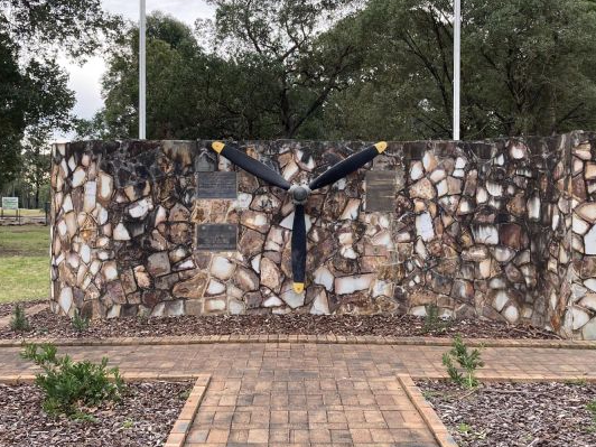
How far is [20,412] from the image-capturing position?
4.22 metres

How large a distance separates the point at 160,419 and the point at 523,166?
5.14 m

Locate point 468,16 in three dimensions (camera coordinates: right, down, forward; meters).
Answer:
(4.70, -5.71, 15.06)

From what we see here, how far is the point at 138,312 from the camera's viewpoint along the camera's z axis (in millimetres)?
7090

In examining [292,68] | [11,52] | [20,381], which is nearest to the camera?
[20,381]

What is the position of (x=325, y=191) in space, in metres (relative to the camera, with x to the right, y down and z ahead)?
(0.35, -0.42, 7.16)

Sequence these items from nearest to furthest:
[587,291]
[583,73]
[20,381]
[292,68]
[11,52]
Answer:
[20,381]
[587,291]
[583,73]
[11,52]
[292,68]

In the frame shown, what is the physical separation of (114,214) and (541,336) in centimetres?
530

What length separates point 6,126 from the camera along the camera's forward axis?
20.0 meters

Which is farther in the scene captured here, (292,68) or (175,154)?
(292,68)

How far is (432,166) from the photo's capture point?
23.6ft

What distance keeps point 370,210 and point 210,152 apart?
2176 mm

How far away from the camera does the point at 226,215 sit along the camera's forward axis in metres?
7.14

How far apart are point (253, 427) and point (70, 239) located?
4.35m

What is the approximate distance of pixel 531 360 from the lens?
568 cm

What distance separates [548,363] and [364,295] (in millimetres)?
2330

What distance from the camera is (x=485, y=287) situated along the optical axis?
706cm

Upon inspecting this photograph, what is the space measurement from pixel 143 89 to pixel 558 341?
672 centimetres

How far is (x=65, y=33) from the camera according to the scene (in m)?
19.6

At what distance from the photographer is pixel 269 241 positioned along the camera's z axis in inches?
282

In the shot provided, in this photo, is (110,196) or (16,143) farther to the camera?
(16,143)

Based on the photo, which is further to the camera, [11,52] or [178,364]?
[11,52]

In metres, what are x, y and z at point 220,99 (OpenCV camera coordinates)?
(-3.21, -5.14, 22.84)
